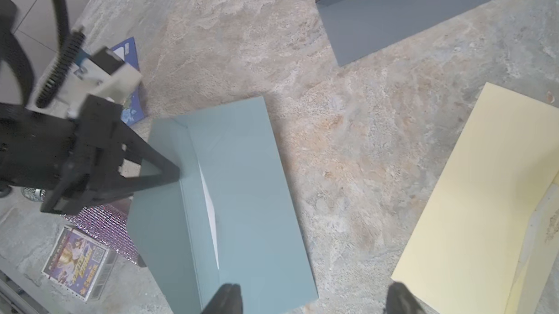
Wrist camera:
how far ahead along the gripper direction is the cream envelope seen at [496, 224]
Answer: About 15.9 cm along the axis.
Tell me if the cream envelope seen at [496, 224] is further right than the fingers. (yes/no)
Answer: yes
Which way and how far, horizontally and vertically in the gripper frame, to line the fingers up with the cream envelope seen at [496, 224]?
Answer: You'd move 17.6 cm right and 12.5 cm down.
